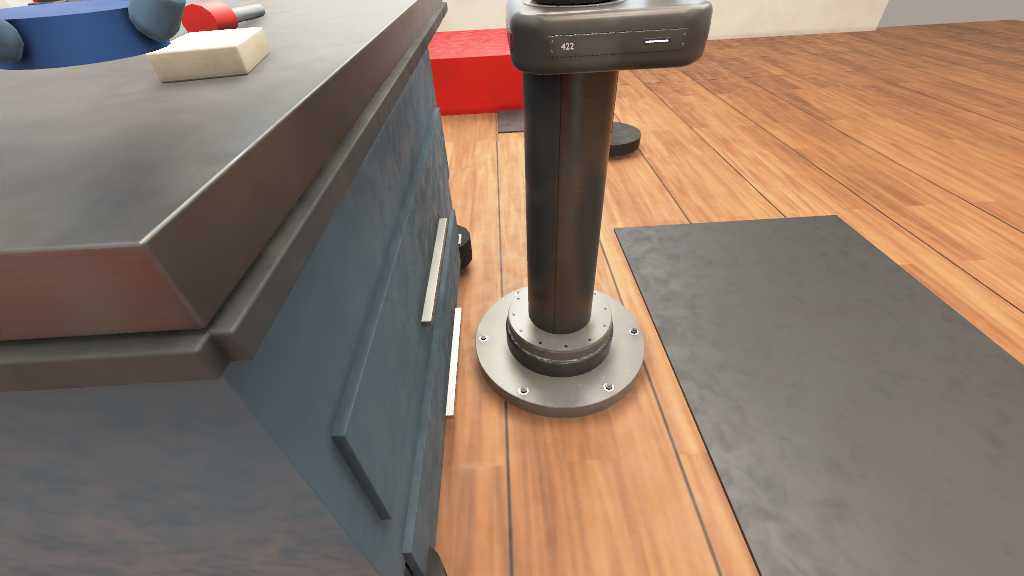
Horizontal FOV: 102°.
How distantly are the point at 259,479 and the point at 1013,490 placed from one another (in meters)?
1.368

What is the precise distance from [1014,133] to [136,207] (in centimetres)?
360.7

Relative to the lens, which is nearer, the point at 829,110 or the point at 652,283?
the point at 652,283

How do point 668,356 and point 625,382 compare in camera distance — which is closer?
point 625,382

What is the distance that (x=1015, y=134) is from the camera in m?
2.224

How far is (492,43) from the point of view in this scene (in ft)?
9.643

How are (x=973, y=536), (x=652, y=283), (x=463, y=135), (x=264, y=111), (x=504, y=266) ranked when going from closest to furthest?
1. (x=264, y=111)
2. (x=973, y=536)
3. (x=652, y=283)
4. (x=504, y=266)
5. (x=463, y=135)

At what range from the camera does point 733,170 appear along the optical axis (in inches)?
80.49

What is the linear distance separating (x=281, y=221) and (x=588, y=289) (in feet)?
2.717

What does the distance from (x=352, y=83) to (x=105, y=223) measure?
0.266 metres

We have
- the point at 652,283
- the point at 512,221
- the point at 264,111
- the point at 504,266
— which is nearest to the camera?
the point at 264,111

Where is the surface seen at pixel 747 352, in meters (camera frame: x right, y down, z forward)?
(0.657, 0.180, 1.162)

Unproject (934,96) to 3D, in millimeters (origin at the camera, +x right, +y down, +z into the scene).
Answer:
(2774, -1257, 2735)

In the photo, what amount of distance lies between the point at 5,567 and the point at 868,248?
84.80 inches

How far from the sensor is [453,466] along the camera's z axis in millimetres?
960

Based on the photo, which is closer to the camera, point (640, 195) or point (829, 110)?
point (640, 195)

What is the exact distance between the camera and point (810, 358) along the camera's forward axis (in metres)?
1.137

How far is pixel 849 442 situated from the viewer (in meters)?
0.951

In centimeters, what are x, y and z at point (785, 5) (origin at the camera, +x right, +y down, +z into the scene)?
(275.2, -284.2, 419.1)

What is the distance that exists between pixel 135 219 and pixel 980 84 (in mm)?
4556

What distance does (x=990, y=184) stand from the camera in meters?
1.833

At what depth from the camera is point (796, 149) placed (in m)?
2.199

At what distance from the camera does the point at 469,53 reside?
8.921 feet
